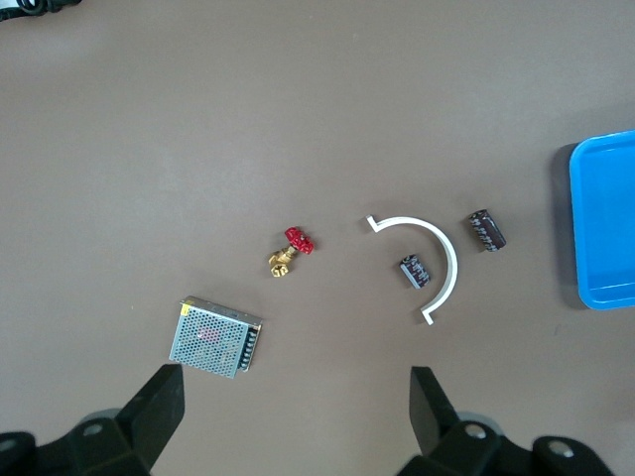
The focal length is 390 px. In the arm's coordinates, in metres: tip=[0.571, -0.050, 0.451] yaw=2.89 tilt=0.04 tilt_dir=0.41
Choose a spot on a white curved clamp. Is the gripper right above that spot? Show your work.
White curved clamp: at (398, 220)
Spot straight below the gripper: (323, 248)
Gap right in the picture ≈ 0.114 m
Gap up in the picture ≈ 0.045 m
Picture right, in the arm's axes = (cos(yaw), sin(yaw)) = (cos(2.89), sin(2.89)) = (-0.969, 0.249)
Picture up, in the arm's axes = (-sin(yaw), cos(yaw)) = (-0.249, -0.969)
Move = gap right × picture right + gap up × picture up = 0.114 × (-0.969, 0.249) + 0.045 × (-0.249, -0.969) = (-0.122, -0.015) m
Goal = tip + move = (0.571, -0.050) + (-0.122, -0.015) = (0.449, -0.065) m
Length of the move = √((-0.122)² + (-0.015)²) = 0.123 m
Lined up (within 0.02 m)? 0.123 ≥ 0.02, so no
